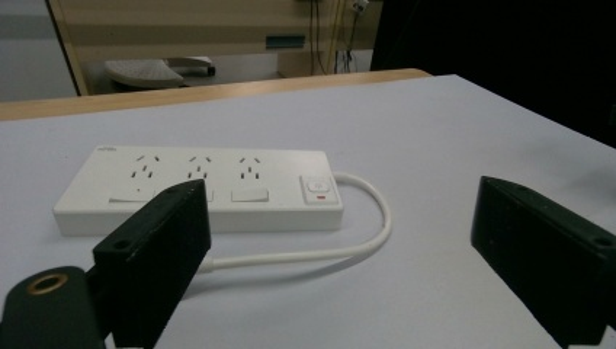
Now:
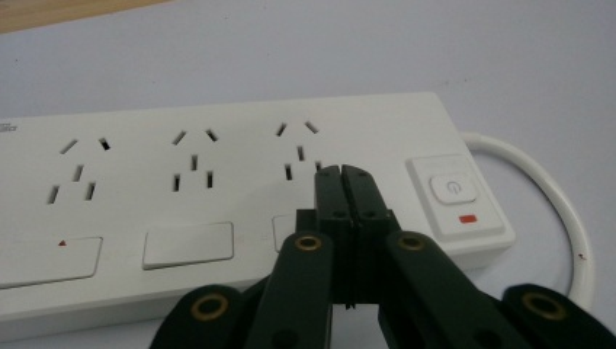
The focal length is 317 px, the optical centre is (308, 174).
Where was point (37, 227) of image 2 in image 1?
[127, 184]
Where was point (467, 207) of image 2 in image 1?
[322, 193]
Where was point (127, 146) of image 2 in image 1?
[167, 160]
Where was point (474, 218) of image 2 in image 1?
[324, 197]
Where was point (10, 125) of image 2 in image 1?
[113, 148]
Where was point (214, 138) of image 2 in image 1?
[209, 160]
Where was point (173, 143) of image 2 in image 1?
[189, 160]
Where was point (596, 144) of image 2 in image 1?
[416, 185]
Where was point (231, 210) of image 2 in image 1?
[213, 186]
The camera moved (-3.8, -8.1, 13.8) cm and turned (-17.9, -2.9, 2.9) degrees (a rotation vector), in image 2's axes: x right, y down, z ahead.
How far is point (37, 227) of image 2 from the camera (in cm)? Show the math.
Same point in image 1: (127, 184)
Lens distortion: small
With the camera's turn undone = (127, 184) rotated by (17.9, 2.9, -2.9) degrees = (140, 93)
Parallax in y = 93 − 227 = -134 px
Pixels from centre = 93 − 174 = -81 px
Depth = (focal length × move down − pixels from centre × move ahead) / parallax = (317 × (-8.1) − (-81) × 13.8) / (-134) = (-2567.7 − (-1117.8)) / (-134) = -1449.9 / (-134) = 10.8 cm
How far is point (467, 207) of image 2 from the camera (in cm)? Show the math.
Same point in image 1: (322, 193)
Lens distortion: small
With the camera's turn undone = (322, 193) rotated by (17.9, 2.9, -2.9) degrees = (337, 91)
Parallax in x = 337 − 467 = -130 px
Pixels from centre = 337 − 308 = 29 px
Depth = (focal length × move right − pixels from centre × move ahead) / parallax = (317 × (-3.8) − 29 × 13.8) / (-130) = (-1204.6 − 400.2) / (-130) = -1604.8 / (-130) = 12.3 cm
